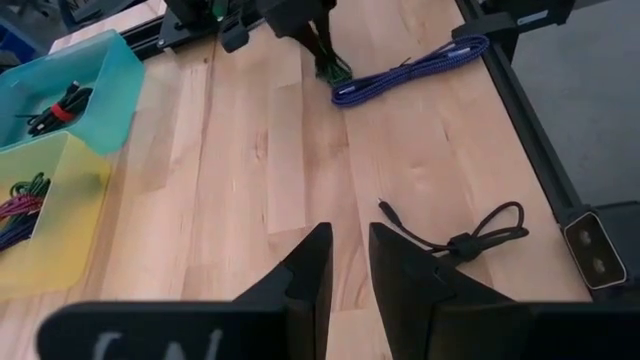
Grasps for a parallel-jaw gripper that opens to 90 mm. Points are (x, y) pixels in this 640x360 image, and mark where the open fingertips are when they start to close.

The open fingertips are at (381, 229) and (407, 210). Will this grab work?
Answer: Yes

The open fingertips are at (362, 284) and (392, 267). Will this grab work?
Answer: No

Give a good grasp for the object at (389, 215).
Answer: [[379, 227], [405, 206]]

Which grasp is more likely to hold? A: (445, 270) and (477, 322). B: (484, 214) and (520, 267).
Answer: B

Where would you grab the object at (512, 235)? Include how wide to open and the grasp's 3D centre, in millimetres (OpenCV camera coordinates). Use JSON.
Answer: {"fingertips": [[469, 219], [503, 264]], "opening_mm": 41, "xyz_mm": [126, 44, 248]}

